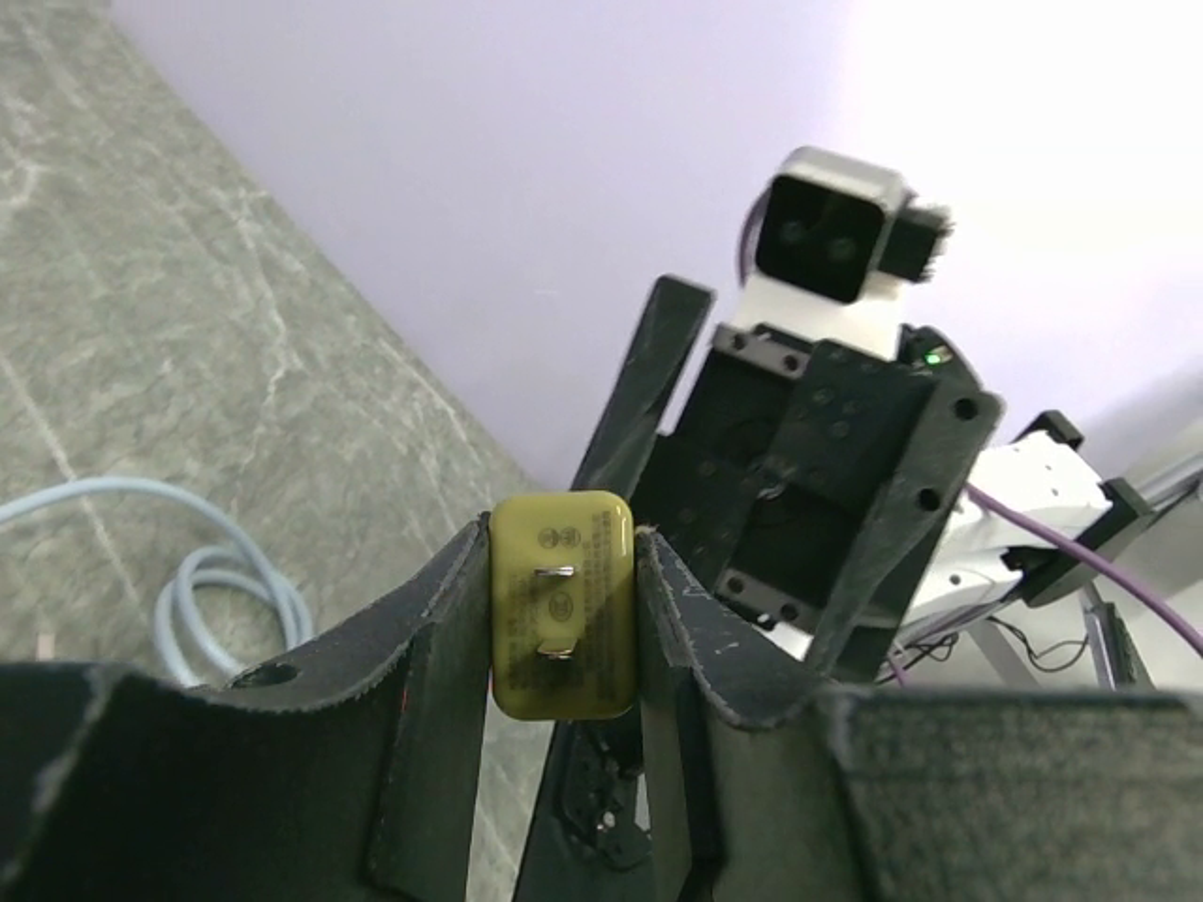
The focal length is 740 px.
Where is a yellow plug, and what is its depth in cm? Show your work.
Location: (559, 641)
Edge pixels: (561, 493), (564, 720)
Size in pixels = √((564 - 561)² + (720 - 493)²) = 227 px
Actual size ≈ 3.9 cm
Depth = focal length · actual size / size in pixels = 740 · 3.9 / 227 = 12.7 cm
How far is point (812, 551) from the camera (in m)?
0.248
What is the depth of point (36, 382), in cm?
37.0
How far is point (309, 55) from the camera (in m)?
0.684
